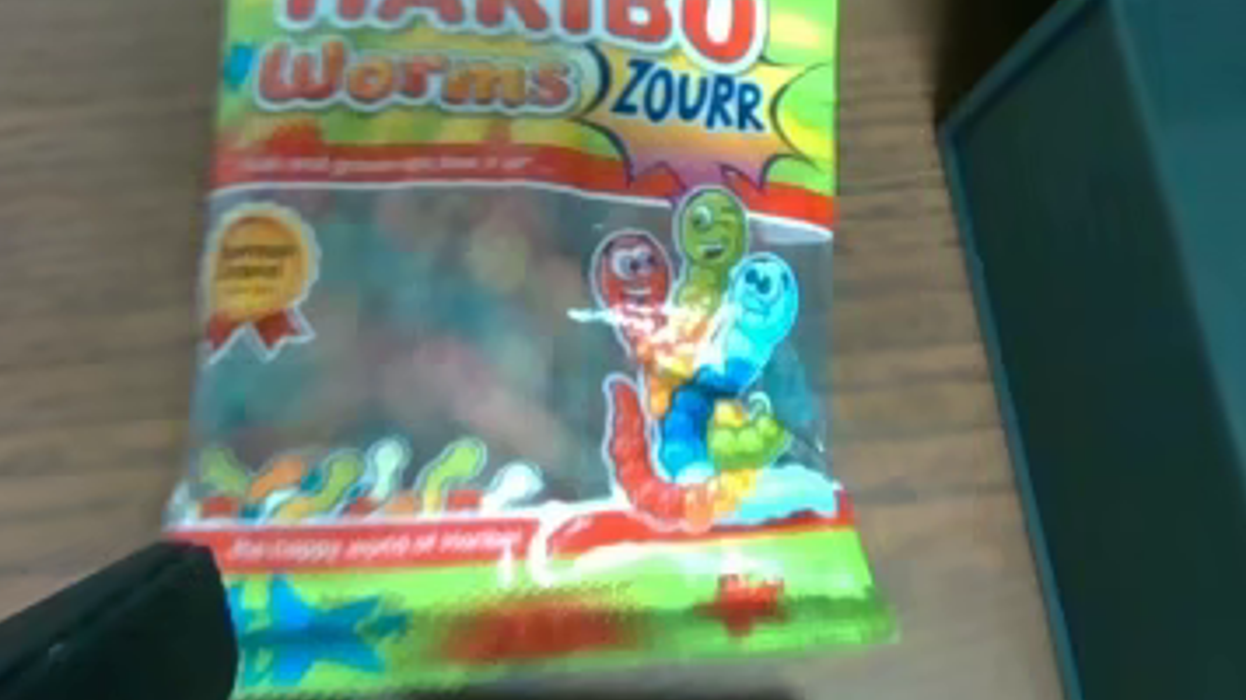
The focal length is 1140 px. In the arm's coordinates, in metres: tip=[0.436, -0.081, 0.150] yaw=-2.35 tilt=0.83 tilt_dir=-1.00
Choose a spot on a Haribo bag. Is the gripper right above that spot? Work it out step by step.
Haribo bag: pixel (505, 488)
Where the gripper would land: (584, 613)
Offset right in the picture ~ -0.018 m
Offset up in the picture ~ 0.022 m
Picture right, in the arm's axes = (cos(yaw), sin(yaw)) = (cos(-2.35), sin(-2.35)) = (-0.703, -0.711)
Picture up, in the arm's axes = (-sin(yaw), cos(yaw)) = (0.711, -0.703)
Move = offset right * picture right + offset up * picture up = -0.018 * (-0.703, -0.711) + 0.022 * (0.711, -0.703) = (0.028, -0.003) m
New position = tip + move = (0.436, -0.081) + (0.028, -0.003) = (0.464, -0.084) m
Distance to move = sqrt(0.028**2 + (-0.003)**2) = 0.028 m
Lined up (within 0.02 m)? 0.028 >= 0.02, so no
